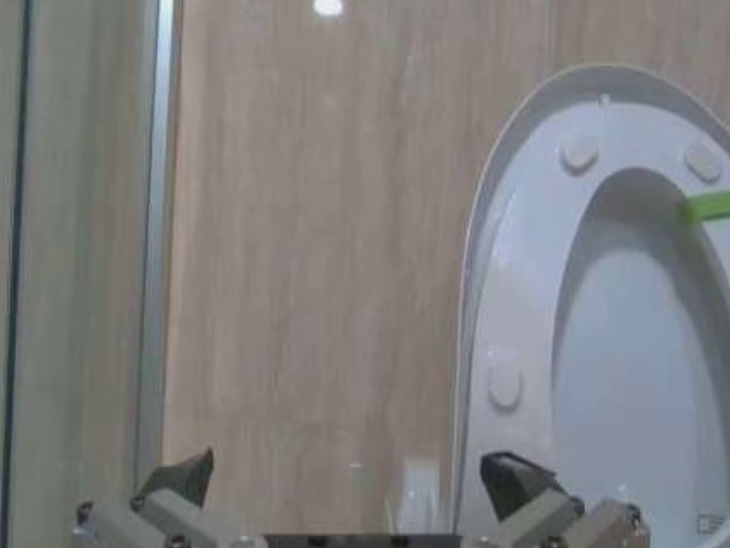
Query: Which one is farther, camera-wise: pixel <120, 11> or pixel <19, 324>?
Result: Pixel <120, 11>
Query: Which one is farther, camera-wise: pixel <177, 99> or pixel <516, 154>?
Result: Pixel <177, 99>
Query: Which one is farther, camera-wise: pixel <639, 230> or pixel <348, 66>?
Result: Pixel <348, 66>
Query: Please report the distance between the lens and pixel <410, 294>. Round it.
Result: Approximately 89 cm
